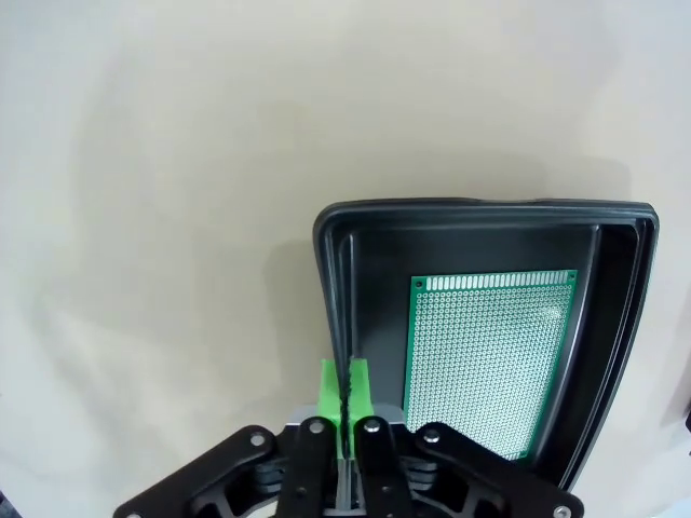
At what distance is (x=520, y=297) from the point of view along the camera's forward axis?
15.4cm

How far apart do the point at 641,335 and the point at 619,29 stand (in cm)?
16.4

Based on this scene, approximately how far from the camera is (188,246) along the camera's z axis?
145 millimetres

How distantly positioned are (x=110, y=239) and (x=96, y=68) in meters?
0.072

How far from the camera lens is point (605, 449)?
0.208m

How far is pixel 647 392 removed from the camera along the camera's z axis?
19.2 centimetres

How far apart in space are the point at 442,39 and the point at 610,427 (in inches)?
9.94

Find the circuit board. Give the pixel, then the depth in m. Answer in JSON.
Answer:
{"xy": [486, 357], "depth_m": 0.166}

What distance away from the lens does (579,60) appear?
0.409 feet

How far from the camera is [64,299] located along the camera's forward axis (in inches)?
5.91

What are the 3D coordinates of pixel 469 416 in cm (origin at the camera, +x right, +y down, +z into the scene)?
(6.3, 7.7, 17.9)

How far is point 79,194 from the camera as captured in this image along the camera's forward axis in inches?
5.30

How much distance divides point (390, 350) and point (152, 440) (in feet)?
0.467

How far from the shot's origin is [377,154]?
0.449 ft

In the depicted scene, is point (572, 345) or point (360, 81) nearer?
point (360, 81)

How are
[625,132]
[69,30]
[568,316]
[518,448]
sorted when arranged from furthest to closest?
[518,448] → [568,316] → [625,132] → [69,30]

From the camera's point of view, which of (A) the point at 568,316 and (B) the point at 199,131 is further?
(A) the point at 568,316

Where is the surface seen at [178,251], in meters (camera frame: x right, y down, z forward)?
(-0.067, -0.005, 0.146)
